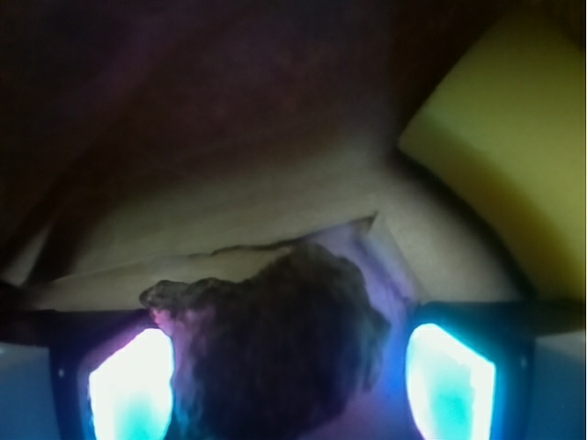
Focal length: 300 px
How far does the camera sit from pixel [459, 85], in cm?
Close to 5.4 cm.
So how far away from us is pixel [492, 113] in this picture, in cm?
Its depth is about 5.2 cm.
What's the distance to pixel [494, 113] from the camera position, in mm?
Roughly 52 mm.
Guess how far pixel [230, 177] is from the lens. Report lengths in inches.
2.7 in from the camera.
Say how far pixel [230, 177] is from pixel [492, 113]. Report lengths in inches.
2.1 in
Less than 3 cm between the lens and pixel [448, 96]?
Nope.
